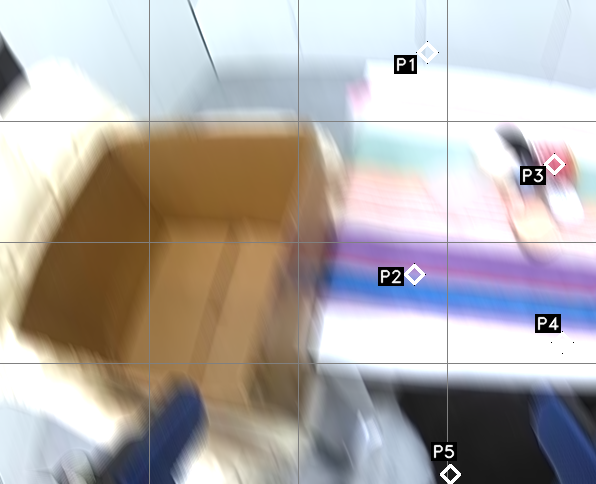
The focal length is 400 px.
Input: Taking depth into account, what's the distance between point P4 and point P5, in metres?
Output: Estimated: 0.229 m.
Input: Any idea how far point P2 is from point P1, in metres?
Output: About 1.125 m.
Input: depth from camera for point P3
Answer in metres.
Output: The depth is 0.455 m.
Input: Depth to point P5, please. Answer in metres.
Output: I'd say 0.282 m.
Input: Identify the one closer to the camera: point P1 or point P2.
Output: Point P2 is nearer.
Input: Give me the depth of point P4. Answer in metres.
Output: It's roughly 0.383 m from the lens.
